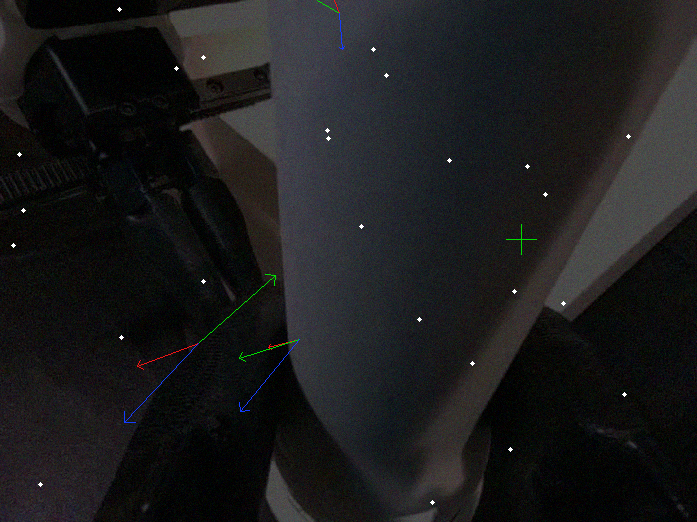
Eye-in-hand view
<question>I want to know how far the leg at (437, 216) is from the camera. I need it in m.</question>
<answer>Close to 0.045 metres.</answer>
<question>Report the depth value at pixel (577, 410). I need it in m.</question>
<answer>The depth is 0.063 metres.</answer>
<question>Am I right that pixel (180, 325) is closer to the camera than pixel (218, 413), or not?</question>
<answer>No</answer>
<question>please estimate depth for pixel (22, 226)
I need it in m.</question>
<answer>It's about 0.207 metres away.</answer>
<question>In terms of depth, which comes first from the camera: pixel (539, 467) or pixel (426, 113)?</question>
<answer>Going with pixel (426, 113).</answer>
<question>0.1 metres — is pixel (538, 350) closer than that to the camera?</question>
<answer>Yes</answer>
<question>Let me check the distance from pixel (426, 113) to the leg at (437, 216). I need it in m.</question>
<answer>Roughly 0.011 metres.</answer>
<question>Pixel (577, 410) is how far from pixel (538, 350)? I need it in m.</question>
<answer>0.013 metres</answer>
